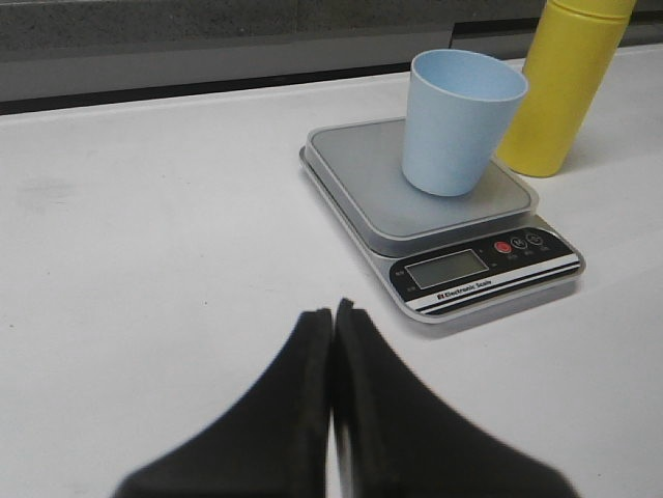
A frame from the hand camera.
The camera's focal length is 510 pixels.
In the image, should the scale at [450, 256] move up or down to reach the yellow bottle at [578, 35]?
up

Regarding the picture, is the scale at [450, 256] down or up from the cup at [482, 108]?
down

Taking the yellow bottle at [578, 35] as the reference point, is the scale at [450, 256] to the right or to the left in the picture?
left

Is the cup at [482, 108] narrow enough relative to a 200 millimeters gripper opening?
yes

Centring the cup at [482, 108] horizontally in the frame: does it need to travel right or left?
left

